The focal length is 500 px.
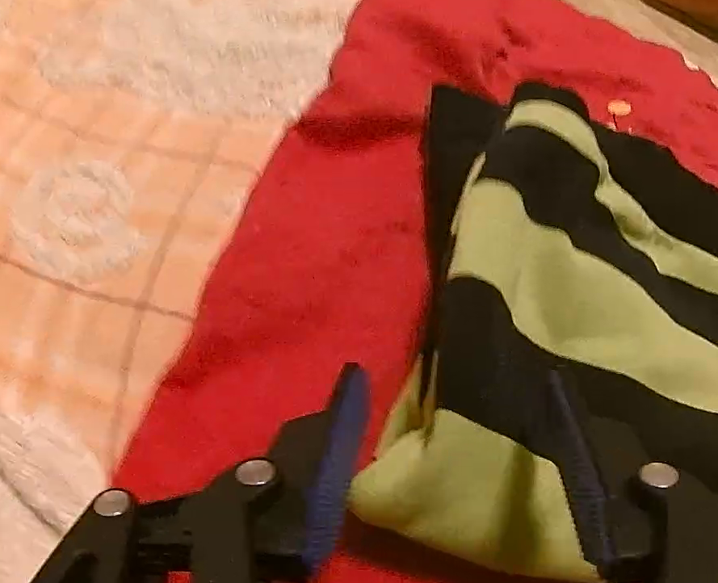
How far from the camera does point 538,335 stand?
0.150m

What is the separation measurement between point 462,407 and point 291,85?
8.05 inches

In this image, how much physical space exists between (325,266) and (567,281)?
89mm

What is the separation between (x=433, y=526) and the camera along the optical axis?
11.8cm

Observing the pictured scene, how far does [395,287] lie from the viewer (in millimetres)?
192

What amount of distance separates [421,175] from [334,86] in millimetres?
61

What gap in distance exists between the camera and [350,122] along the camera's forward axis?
22.3 cm

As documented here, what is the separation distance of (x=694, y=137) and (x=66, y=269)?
41.5 cm

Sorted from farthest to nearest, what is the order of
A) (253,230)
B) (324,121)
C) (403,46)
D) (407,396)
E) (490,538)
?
(403,46)
(324,121)
(253,230)
(407,396)
(490,538)

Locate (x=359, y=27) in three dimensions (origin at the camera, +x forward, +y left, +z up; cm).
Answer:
(24.2, 0.5, 14.2)

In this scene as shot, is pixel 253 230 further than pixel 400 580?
Yes

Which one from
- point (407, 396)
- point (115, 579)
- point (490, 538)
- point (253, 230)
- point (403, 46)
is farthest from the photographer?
point (403, 46)

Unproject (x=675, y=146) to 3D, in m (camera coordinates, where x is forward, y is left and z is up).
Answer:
(0.296, -0.228, 0.105)

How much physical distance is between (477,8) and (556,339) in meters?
0.246

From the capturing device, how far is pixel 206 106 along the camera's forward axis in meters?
0.237

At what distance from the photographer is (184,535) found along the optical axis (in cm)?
7.2

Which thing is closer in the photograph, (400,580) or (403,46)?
(400,580)

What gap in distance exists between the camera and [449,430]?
121 millimetres

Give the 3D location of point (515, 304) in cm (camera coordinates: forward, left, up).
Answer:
(14.8, -4.8, -0.4)

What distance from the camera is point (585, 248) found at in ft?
0.538

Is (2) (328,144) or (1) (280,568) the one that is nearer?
(1) (280,568)

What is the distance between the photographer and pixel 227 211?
0.206m

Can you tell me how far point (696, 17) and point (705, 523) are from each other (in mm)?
815
